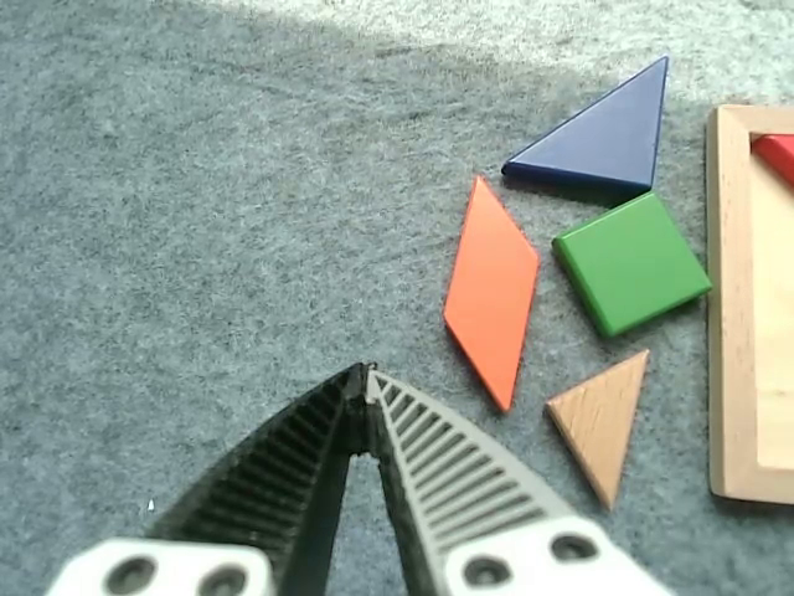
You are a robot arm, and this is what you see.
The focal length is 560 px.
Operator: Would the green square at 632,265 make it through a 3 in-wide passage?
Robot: yes
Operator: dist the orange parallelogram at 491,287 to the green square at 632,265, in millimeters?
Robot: ~43 mm
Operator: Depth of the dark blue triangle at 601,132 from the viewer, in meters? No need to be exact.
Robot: ~0.18 m
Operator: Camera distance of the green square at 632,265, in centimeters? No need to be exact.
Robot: ~17 cm
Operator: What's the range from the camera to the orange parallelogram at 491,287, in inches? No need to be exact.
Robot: ~7 in
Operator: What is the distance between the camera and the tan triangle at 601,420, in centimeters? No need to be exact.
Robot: ~16 cm
